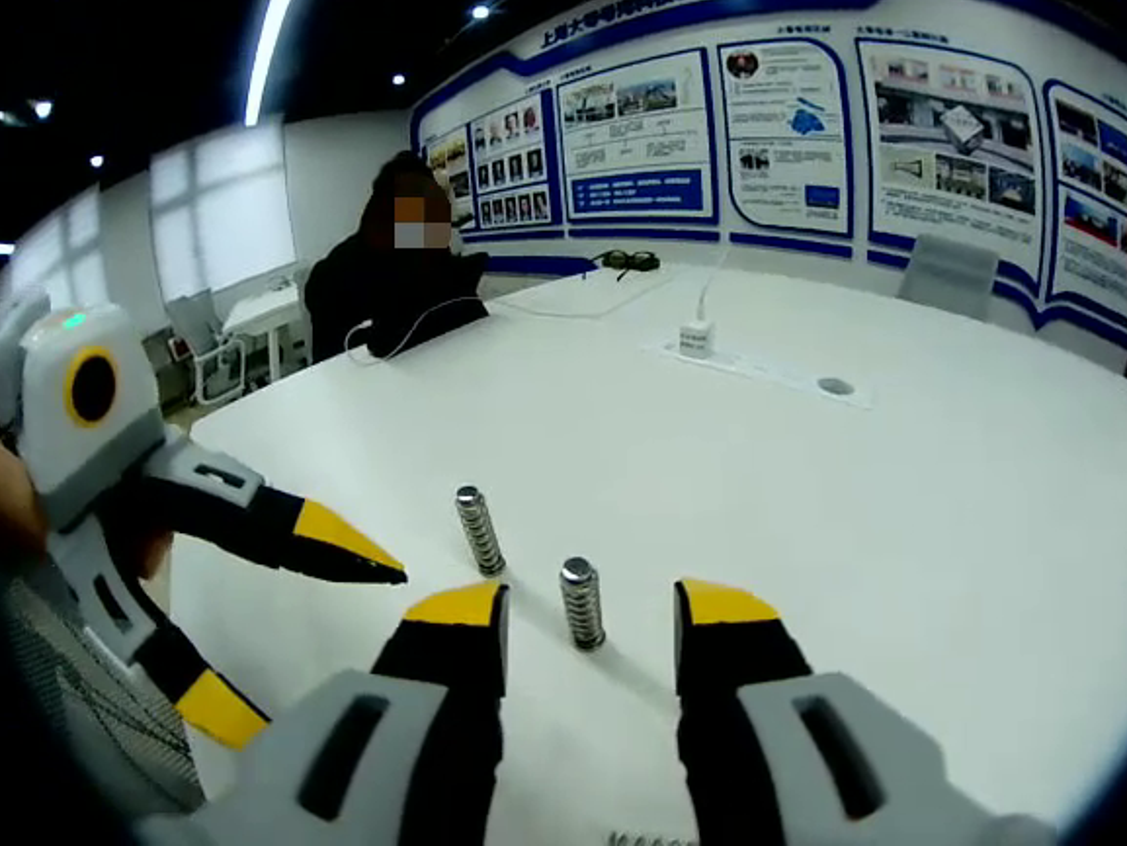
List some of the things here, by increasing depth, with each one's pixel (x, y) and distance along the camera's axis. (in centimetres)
1. metal spring: [579, 579]; 14.6 cm
2. metal spring: [471, 508]; 19.4 cm
3. white power adapter: [696, 337]; 46.1 cm
4. black eyeglasses: [622, 260]; 104.1 cm
5. white desk: [266, 313]; 142.4 cm

